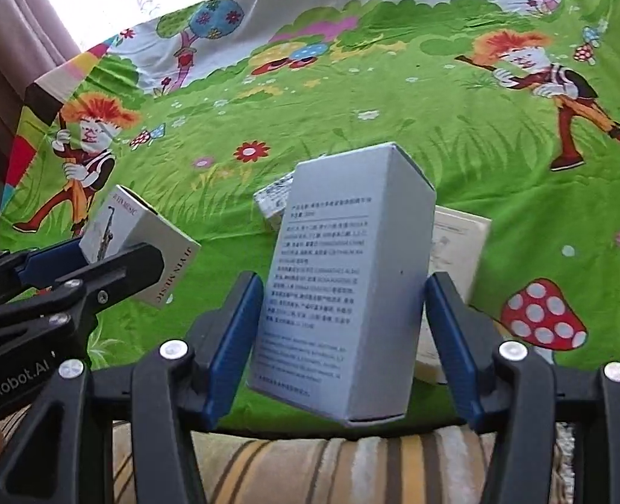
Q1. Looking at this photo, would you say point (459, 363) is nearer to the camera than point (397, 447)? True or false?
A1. true

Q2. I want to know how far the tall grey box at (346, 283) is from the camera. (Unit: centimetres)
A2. 10.2

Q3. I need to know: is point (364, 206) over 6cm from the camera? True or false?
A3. true

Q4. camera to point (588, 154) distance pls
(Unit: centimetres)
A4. 25.4

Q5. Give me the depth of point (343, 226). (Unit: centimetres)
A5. 10.9

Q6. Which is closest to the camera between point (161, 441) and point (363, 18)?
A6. point (161, 441)

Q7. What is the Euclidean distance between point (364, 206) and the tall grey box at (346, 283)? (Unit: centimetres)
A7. 2.3

